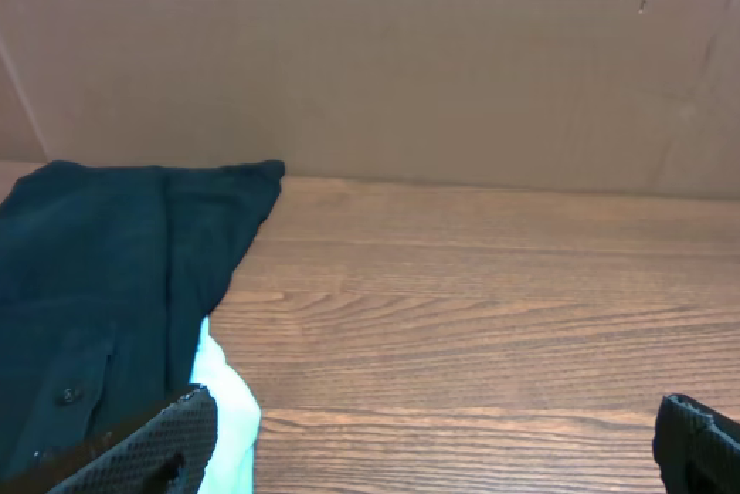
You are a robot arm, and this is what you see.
- Determine, in the wrist camera frame, whether the TCP must shift up or down to point straight at the white garment at (228, 469).
- Shift down.
- How far are the gripper fingertips from the black fabric at (118, 242)?
- 404 mm away.
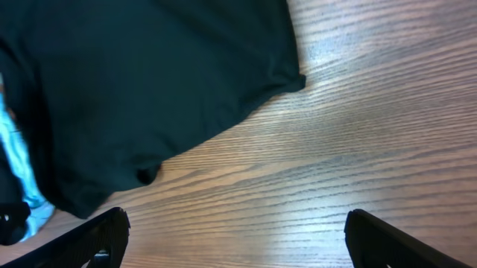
- Determine, in the wrist camera frame, whether the TCP must shift up or down to point straight at the black fabric at (136, 75).
- Shift up.
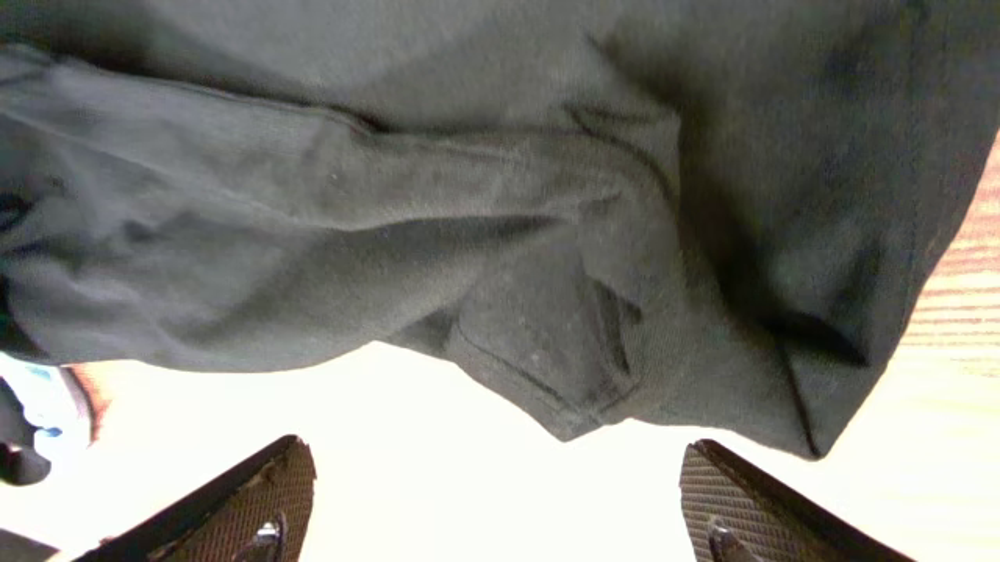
- Determine, in the wrist camera frame, whether the TCP must shift up or down to point straight at the garment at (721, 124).
- Shift up.
